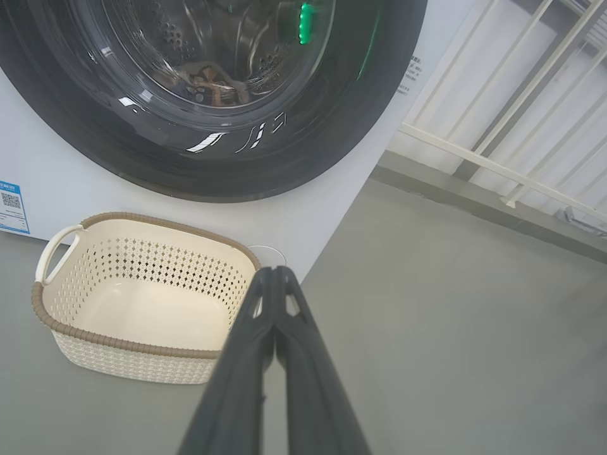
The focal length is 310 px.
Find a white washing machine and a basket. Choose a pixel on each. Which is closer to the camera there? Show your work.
White washing machine: at (197, 112), depth ≈ 42.5 cm
Basket: at (138, 297), depth ≈ 52.7 cm
Compare the depths: 42.5 < 52.7
Closer: white washing machine
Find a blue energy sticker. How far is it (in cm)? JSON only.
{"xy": [0, 194], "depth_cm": 44.8}
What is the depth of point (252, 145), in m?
0.404
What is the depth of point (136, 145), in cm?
38.8
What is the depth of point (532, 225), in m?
1.463
